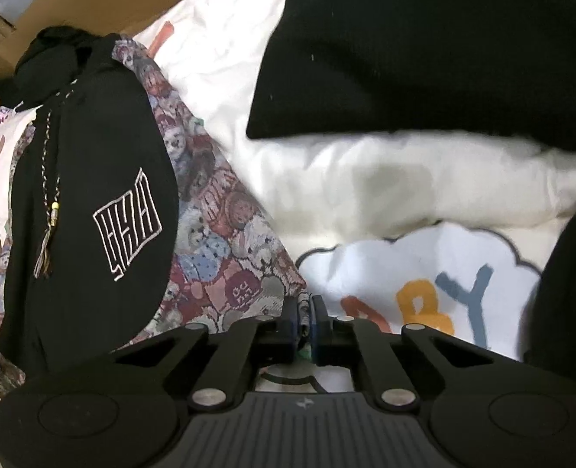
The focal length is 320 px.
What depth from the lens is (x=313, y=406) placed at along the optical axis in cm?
5.5

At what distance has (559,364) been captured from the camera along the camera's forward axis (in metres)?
0.106

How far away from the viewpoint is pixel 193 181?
0.231 m

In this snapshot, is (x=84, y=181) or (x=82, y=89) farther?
(x=82, y=89)

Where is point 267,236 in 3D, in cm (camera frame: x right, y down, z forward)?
(-1.2, 0.1, 18.5)

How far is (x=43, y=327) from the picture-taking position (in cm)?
28.3

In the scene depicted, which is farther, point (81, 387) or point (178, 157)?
point (178, 157)

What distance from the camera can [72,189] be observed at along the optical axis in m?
0.324

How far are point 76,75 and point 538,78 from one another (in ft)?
2.453

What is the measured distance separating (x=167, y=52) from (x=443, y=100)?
1.089 feet

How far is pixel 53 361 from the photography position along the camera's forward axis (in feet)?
0.861

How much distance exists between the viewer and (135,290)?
9.28 inches

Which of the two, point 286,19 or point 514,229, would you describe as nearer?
point 514,229

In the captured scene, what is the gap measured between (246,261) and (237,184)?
0.053 meters

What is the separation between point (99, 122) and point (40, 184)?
0.157 m

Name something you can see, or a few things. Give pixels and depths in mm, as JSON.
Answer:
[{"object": "black garment", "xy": [448, 42], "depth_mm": 128}]

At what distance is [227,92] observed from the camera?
0.862ft

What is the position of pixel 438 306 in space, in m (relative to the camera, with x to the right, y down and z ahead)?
(0.078, 0.038, 0.153)
